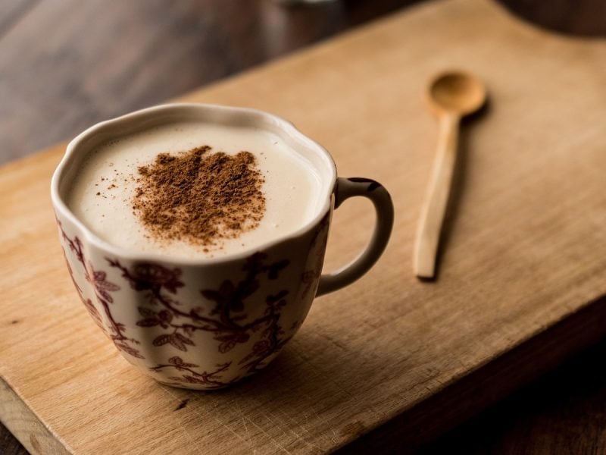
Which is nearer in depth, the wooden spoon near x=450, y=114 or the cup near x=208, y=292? The cup.
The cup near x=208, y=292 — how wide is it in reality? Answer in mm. 86 mm.
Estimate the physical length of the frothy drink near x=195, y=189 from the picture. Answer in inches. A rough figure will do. 3 in.
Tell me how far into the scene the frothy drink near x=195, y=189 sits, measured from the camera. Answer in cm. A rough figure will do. 39 cm.
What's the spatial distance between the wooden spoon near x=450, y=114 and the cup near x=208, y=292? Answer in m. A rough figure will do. 0.22 m.
